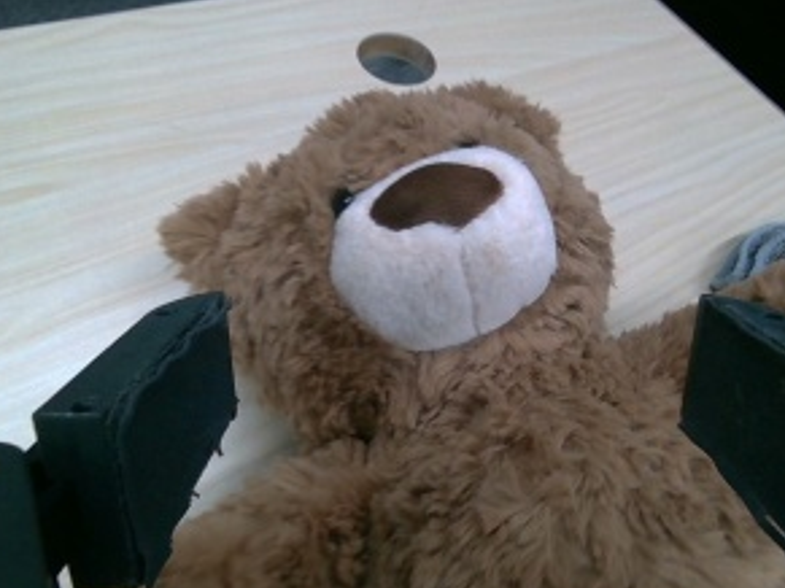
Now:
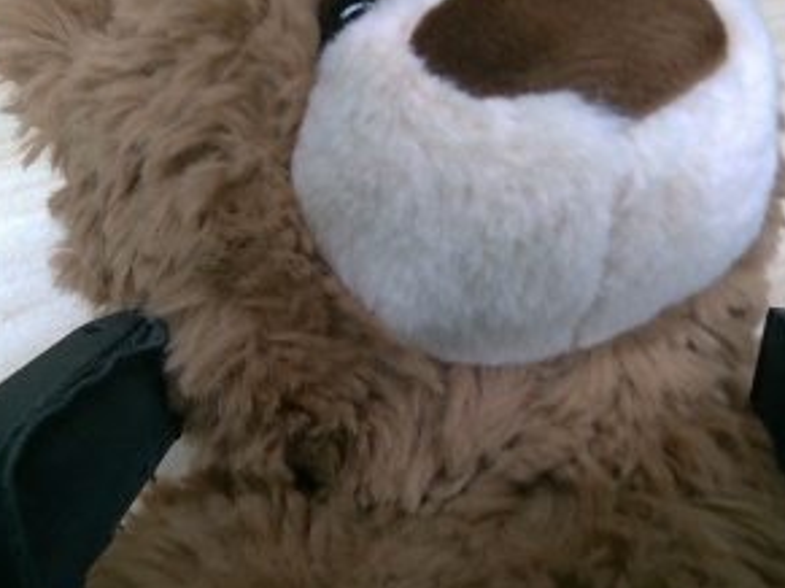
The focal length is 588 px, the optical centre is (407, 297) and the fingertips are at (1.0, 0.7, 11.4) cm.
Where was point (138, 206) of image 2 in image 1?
[263, 304]
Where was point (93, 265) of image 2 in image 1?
[243, 338]
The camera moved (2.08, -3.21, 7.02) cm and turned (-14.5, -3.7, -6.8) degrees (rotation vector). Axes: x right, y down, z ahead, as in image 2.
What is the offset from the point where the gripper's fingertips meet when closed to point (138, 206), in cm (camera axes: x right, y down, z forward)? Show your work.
Match in image 1: (263, 304)
Lens distortion: small
Without the rotation = (263, 304) rotated by (14.5, 3.7, 6.8) degrees = (308, 138)
Parallax in x = 308 - 138 = 170 px
Pixels from centre = 308 - 407 = -99 px
Depth = (focal length * move right - pixels from centre * move ahead) / parallax = (588 * 2.08 - (-99) * 7.02) / 170 = (1223.04 - (-694.98)) / 170 = 1918.02 / 170 = 11.3 cm
Right of the camera = (x - centre x) * depth / focal length = (138 - 407) * 11.3 / 588 = -5.2 cm
Down from the camera = (y - centre y) * depth / focal length = (206 - 297) * 11.3 / 588 = -1.7 cm
Offset = (right, down, depth) - fingertips = (-5.2, -1.7, 11.3) - (1.0, 0.7, 11.4) = (-6.2, -2.4, -0.1) cm
Would the fingertips close on that exact spot? no
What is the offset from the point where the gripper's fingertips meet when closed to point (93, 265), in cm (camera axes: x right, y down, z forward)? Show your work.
Match in image 1: (243, 338)
Lens distortion: small
Without the rotation = (243, 338) rotated by (14.5, 3.7, 6.8) degrees = (286, 171)
Parallax in x = 286 - 93 = 193 px
Pixels from centre = 286 - 407 = -121 px
Depth = (focal length * move right - pixels from centre * move ahead) / parallax = (588 * 2.08 - (-121) * 7.02) / 193 = (1223.04 - (-849.42)) / 193 = 2072.46 / 193 = 10.7 cm
Right of the camera = (x - centre x) * depth / focal length = (93 - 407) * 10.7 / 588 = -5.7 cm
Down from the camera = (y - centre y) * depth / focal length = (265 - 297) * 10.7 / 588 = -0.6 cm
Offset = (right, down, depth) - fingertips = (-5.7, -0.6, 10.7) - (1.0, 0.7, 11.4) = (-6.7, -1.3, -0.7) cm
Would the fingertips close on that exact spot? no
